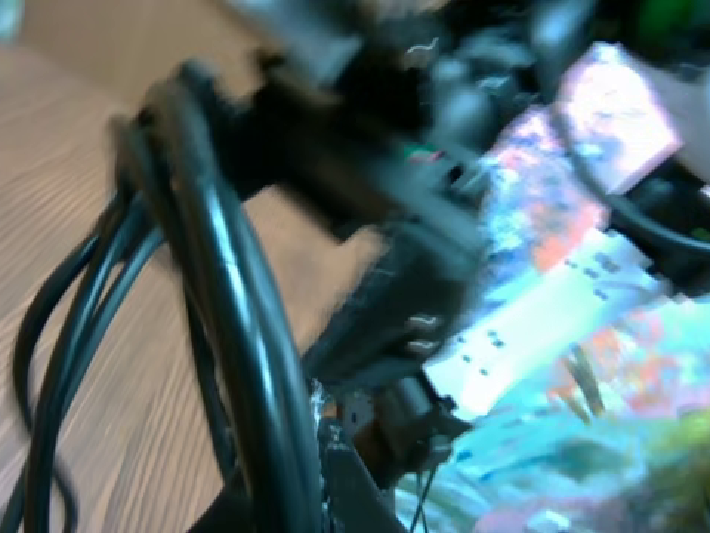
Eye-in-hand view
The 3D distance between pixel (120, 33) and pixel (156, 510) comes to 78.3 centimeters.
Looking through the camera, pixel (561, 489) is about 135.6 centimeters away.
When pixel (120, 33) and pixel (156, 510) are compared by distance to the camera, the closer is pixel (156, 510).
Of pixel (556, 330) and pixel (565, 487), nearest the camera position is pixel (556, 330).
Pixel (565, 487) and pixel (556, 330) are 116.7 centimeters apart.
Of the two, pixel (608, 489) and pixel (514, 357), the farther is pixel (608, 489).
